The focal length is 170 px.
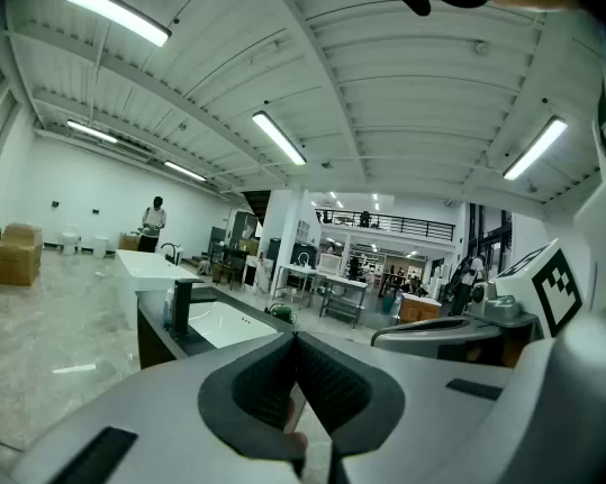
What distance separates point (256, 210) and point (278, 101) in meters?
3.318

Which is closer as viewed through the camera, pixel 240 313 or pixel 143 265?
pixel 240 313

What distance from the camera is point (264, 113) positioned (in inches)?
70.77

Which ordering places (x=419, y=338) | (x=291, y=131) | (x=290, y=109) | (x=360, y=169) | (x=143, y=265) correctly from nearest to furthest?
(x=419, y=338)
(x=143, y=265)
(x=290, y=109)
(x=291, y=131)
(x=360, y=169)

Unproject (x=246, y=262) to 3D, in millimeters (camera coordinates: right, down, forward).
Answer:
(-1287, 460, 3753)

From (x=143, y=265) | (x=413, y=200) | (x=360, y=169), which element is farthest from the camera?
(x=413, y=200)

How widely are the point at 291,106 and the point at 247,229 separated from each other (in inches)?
138.41

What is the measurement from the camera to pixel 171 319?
45.7 cm

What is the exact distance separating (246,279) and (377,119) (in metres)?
3.803

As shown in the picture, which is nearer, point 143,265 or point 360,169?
point 143,265

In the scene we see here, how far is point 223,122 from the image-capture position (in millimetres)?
2405

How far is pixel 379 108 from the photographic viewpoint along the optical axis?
1.759 metres

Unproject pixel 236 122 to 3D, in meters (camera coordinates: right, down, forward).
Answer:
(-1.077, -2.005, 2.413)

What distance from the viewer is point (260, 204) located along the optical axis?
4913 mm

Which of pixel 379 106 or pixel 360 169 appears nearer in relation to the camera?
pixel 379 106

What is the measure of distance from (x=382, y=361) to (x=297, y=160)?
312.8 cm

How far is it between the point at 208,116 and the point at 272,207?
107.14 inches

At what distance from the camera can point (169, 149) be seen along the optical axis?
293.0cm

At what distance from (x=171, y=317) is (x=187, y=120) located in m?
3.383

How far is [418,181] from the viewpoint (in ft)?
10.004

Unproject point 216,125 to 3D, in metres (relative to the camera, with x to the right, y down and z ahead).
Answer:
(-1.410, -1.972, 2.342)

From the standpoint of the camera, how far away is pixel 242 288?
3.722 meters

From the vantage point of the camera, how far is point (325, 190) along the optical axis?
3927mm
